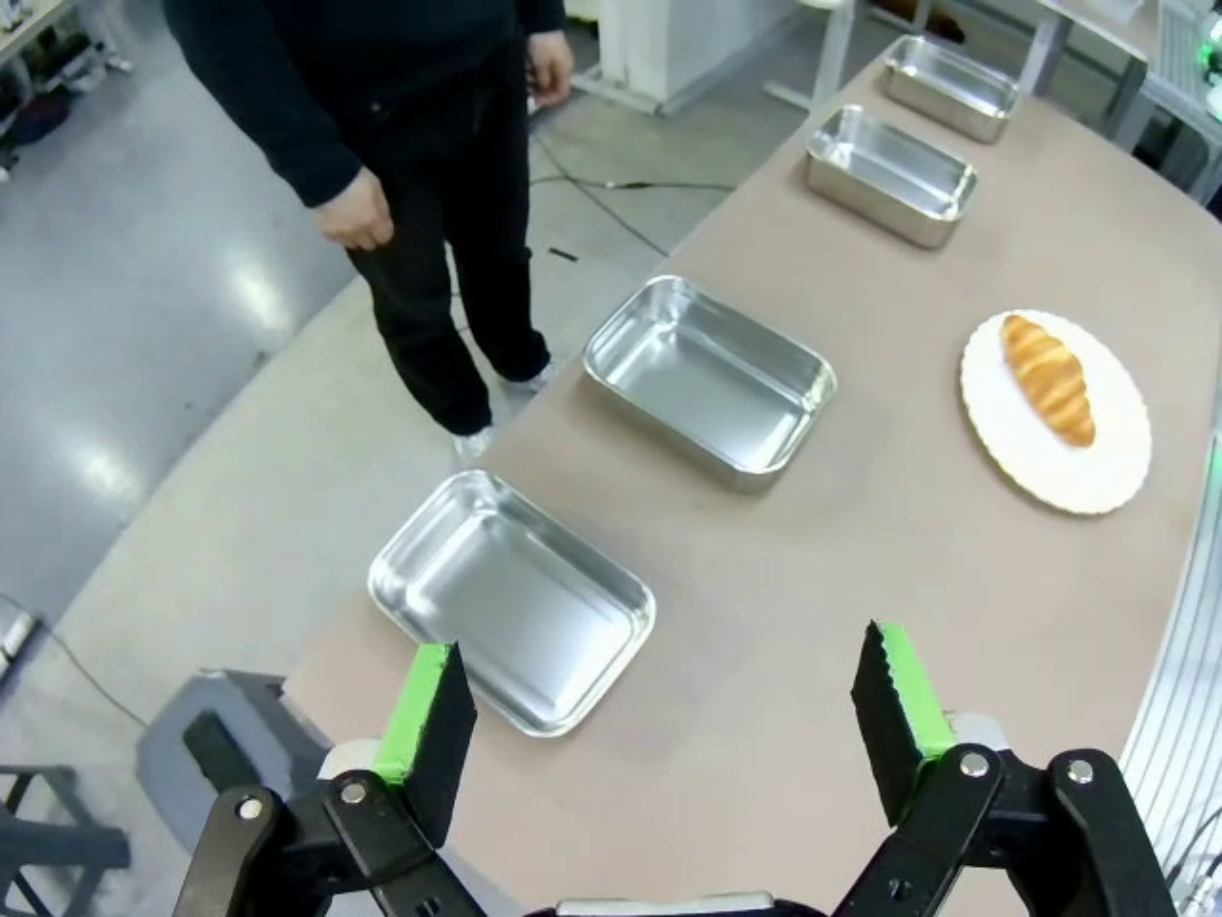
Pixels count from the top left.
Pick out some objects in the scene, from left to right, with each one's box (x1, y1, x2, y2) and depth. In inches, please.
metal tray: [369, 470, 655, 737]; 20.0 in
metal tray: [584, 275, 836, 491]; 23.2 in
metal tray: [808, 105, 978, 248]; 28.0 in
metal tray: [884, 36, 1022, 143]; 31.2 in
white plate: [960, 309, 1151, 514]; 20.9 in
croissant: [1002, 315, 1096, 447]; 21.8 in

